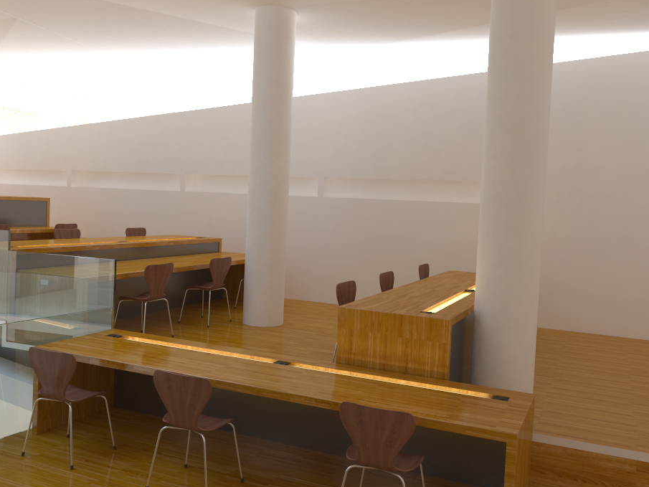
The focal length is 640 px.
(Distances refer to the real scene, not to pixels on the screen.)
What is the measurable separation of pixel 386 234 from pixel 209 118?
10.1 ft

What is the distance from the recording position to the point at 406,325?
407cm

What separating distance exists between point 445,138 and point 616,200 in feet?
6.63

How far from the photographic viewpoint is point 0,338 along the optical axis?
4.21m

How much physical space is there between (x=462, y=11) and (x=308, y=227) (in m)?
3.42

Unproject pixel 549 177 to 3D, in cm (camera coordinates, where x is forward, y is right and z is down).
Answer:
(712, 253, -74)

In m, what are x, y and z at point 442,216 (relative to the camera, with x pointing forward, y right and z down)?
(7.64, 1.42, -0.32)

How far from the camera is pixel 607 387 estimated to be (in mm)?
4816

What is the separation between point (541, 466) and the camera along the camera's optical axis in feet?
12.3

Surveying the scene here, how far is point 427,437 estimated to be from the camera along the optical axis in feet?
13.1

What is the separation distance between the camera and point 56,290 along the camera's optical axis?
5233 mm

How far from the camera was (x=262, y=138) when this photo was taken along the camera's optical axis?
6.45 m

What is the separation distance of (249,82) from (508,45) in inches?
207

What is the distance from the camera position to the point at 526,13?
4.10 metres

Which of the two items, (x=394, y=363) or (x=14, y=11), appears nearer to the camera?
(x=394, y=363)

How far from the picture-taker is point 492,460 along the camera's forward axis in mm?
3822

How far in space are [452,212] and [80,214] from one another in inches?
232

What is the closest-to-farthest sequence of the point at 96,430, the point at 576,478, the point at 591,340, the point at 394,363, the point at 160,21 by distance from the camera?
the point at 576,478, the point at 394,363, the point at 96,430, the point at 591,340, the point at 160,21

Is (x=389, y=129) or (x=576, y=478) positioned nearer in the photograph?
(x=576, y=478)

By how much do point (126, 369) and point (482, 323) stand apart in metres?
2.35

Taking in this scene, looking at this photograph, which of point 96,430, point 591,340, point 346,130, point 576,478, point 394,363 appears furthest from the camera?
point 346,130

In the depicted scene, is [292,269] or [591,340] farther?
[292,269]

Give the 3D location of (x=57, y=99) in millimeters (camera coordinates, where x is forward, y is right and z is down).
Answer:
(10302, -4323, -2337)
